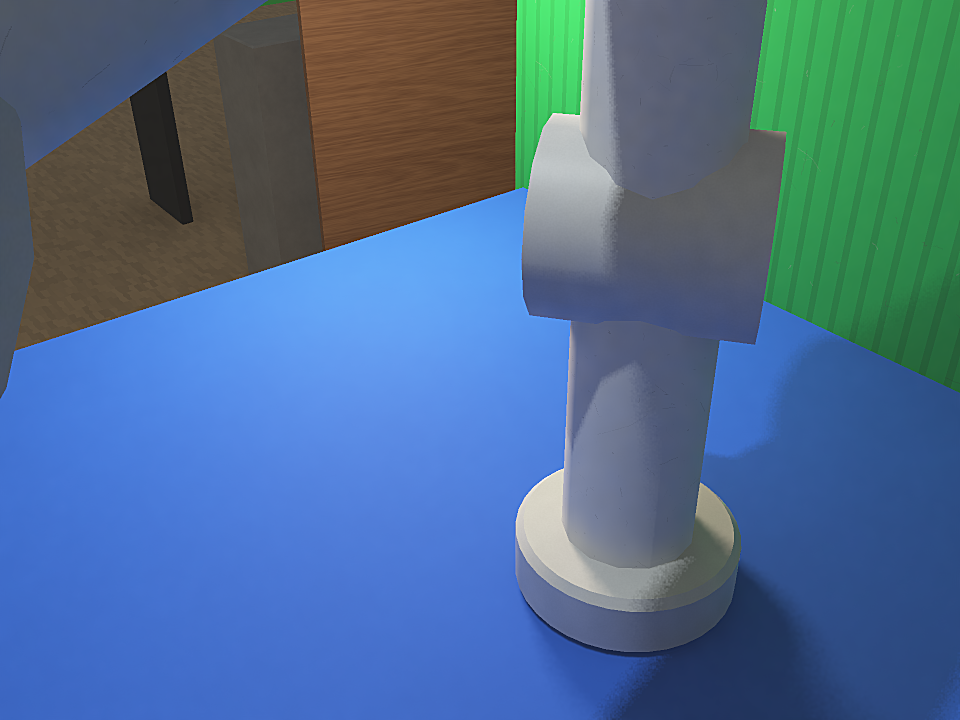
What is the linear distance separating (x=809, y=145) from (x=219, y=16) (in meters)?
0.59

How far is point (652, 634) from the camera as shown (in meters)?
0.47

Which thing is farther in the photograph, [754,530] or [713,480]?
[713,480]

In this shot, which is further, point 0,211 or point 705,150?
point 705,150

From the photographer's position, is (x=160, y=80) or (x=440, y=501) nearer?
(x=440, y=501)

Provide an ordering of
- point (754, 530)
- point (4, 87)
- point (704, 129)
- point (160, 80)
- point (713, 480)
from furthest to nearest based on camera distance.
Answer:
point (160, 80), point (713, 480), point (754, 530), point (704, 129), point (4, 87)

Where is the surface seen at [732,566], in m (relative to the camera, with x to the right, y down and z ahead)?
(0.122, 0.100, 0.479)

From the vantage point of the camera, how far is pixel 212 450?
2.012 feet

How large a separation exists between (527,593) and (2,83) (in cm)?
40.4

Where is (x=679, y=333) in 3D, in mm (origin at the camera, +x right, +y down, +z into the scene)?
(81, -11, 405)

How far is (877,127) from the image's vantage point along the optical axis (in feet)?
2.10

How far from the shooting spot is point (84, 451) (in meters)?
0.61

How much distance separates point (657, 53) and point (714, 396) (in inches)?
13.76

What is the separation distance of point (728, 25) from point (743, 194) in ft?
0.20

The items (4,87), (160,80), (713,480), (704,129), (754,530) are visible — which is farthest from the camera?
(160,80)

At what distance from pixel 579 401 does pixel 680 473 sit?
57mm

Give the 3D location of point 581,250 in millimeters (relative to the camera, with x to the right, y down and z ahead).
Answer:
(39, -42, 383)

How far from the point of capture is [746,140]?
37.8 centimetres

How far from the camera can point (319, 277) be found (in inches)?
31.71

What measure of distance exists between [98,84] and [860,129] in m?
0.60

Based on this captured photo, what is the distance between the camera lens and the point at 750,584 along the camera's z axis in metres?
0.51

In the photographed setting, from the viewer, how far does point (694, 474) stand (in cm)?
45.9

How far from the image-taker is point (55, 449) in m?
0.62
